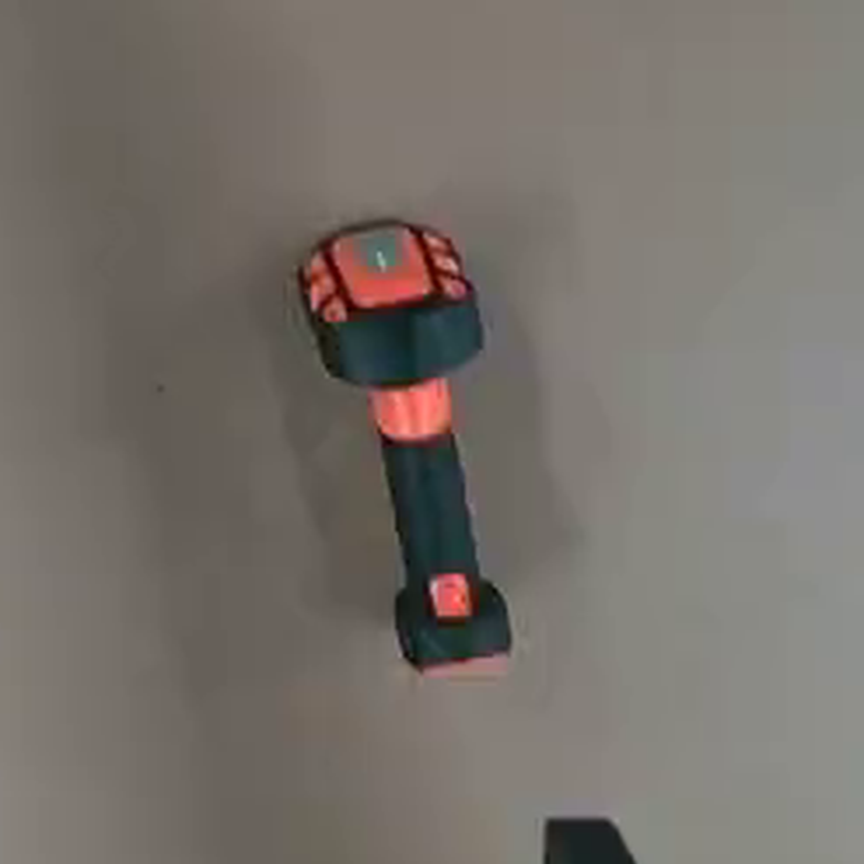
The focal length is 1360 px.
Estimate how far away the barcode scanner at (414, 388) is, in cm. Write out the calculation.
Actual size ≈ 19.5 cm
Edge pixels: (368, 225), (492, 662)
Size in pixels = √((492 - 368)² + (662 - 225)²) = 454 px
Depth = focal length · actual size / size in pixels = 1360 · 19.5 / 454 = 58.4 cm
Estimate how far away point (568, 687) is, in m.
0.636
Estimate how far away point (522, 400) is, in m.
0.630
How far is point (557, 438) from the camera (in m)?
0.630
